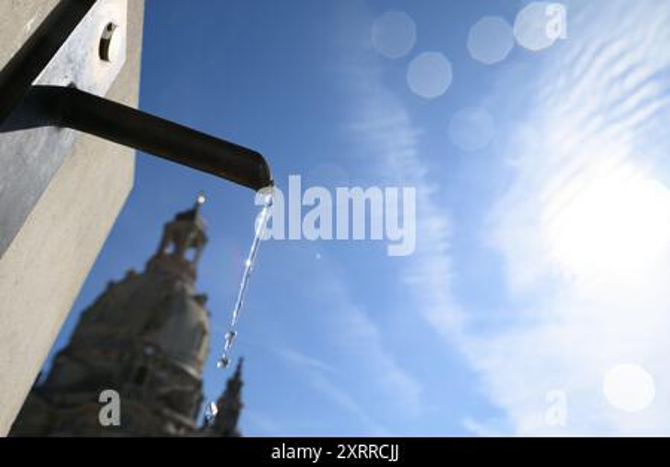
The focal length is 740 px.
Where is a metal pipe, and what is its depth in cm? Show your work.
Position in the image: (148, 134)
Edges: (29, 95), (270, 176)
Span in the image = sqrt((270 - 29)^2 + (176 - 95)^2) = 254 px
Physical span: about 14.0 cm
Distance from the camera = focal length * physical span / span in the image = 740 * 14.0 / 254 = 40.8 cm
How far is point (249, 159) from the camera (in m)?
0.41
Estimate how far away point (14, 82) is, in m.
0.37
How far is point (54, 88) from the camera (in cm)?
38.9
